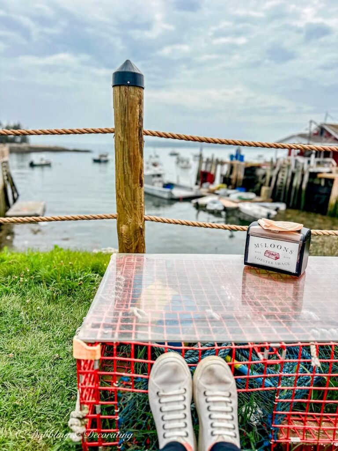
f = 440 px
Prompt: Hey, how wide's the black post cap at 128,75?
Response: 0.16 metres

Prompt: I'd like the distance from the camera to the black post cap at 128,75.
Response: 2.22 metres

Prompt: Estimate how far from the lens the wooden piling post at 129,157 is.
Response: 2.27 metres

Prompt: Tell me the width of the wooden piling post at 129,157 in the real world.
Response: 0.14 metres

